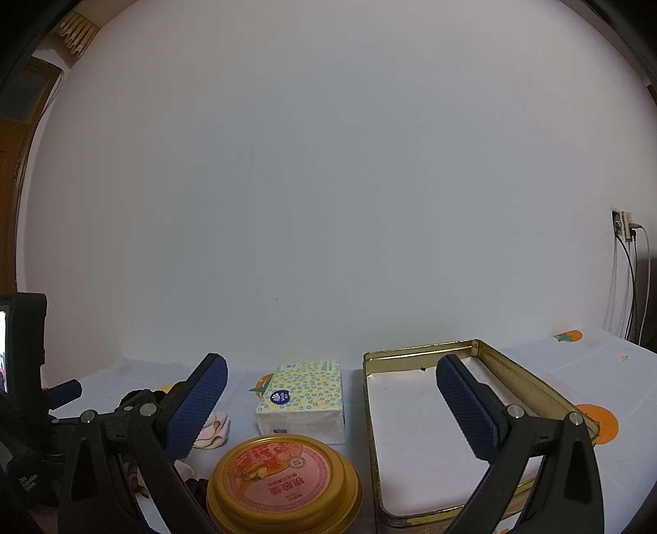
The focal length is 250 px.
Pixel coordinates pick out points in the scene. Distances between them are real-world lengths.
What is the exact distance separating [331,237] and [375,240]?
0.060 m

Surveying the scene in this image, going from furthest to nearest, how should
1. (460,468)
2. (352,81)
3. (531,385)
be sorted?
(352,81), (531,385), (460,468)

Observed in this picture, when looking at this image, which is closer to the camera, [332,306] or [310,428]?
[310,428]

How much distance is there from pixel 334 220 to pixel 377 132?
0.142 meters

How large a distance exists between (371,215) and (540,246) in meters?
0.295

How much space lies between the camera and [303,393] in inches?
9.28

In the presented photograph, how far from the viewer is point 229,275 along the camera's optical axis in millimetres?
363

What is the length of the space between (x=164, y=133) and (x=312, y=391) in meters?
0.477

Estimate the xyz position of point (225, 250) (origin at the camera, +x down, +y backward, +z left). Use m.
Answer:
(-0.048, -0.357, 0.161)

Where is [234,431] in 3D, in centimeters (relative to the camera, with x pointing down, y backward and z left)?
(17.0, -23.8, 11.1)

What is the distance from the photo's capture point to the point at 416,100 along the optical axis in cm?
28.7

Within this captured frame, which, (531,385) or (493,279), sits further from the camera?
(493,279)

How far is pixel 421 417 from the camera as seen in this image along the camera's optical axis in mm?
218

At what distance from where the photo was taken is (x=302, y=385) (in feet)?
0.821

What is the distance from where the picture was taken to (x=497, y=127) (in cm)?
27.9

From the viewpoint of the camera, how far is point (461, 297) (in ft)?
1.133

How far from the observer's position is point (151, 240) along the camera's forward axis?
35.8cm
